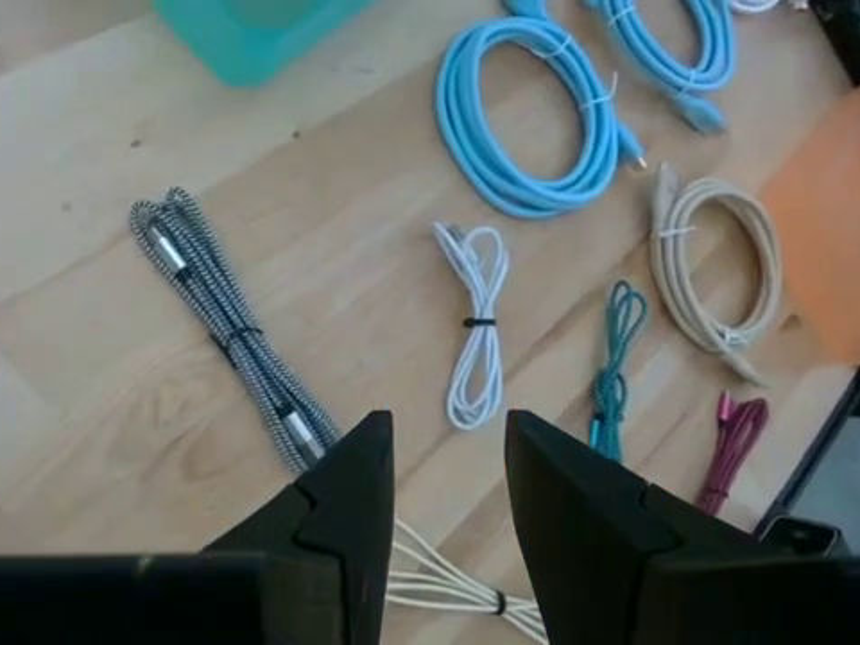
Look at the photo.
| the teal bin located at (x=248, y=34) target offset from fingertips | left: 9.2 cm, up: 9.9 cm, forward: 25.9 cm |
